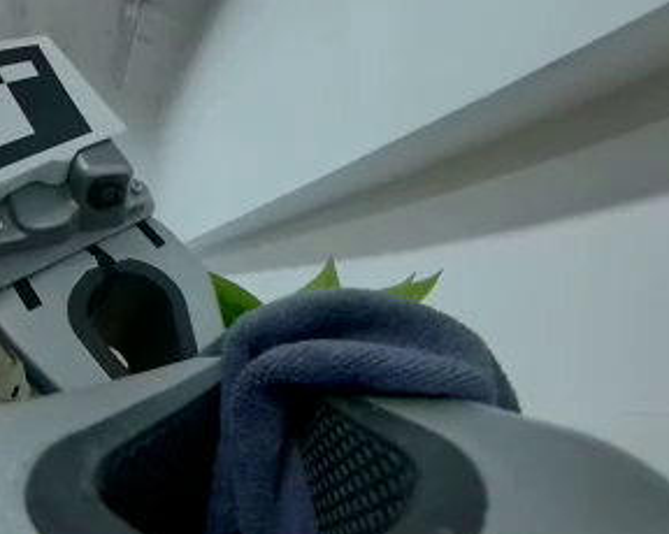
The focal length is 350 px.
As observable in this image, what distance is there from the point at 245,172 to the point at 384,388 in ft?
3.437

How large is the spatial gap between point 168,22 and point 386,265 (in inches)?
90.16

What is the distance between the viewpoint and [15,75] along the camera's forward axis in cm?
9.3

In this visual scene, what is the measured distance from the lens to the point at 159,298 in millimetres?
148

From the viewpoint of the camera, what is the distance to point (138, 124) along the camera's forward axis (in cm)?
262.3

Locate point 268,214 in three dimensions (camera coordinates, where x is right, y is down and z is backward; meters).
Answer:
(-0.195, -0.152, -1.018)

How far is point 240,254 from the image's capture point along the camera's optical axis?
141.4 centimetres

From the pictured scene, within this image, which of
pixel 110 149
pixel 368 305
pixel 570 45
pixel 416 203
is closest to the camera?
pixel 368 305

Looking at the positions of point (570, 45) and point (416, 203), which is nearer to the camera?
point (570, 45)

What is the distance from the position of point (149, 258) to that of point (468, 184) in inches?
23.96

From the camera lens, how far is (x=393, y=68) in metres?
0.555

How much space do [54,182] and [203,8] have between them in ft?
7.935

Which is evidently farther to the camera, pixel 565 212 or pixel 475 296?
pixel 475 296

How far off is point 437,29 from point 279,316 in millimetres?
572

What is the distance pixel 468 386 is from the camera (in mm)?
80

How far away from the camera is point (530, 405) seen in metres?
0.530

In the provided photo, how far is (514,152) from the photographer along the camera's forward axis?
0.561m

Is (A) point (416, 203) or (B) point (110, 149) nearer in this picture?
(B) point (110, 149)

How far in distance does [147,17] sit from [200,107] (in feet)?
3.419

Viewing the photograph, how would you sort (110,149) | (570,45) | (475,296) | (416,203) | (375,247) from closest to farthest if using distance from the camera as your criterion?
1. (110,149)
2. (570,45)
3. (475,296)
4. (416,203)
5. (375,247)

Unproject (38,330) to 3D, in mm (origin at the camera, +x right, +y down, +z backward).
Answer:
(-105, 29, -102)

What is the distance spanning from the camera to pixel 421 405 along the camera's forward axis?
0.079m

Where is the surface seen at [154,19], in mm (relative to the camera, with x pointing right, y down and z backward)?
(-1185, -1645, -1773)
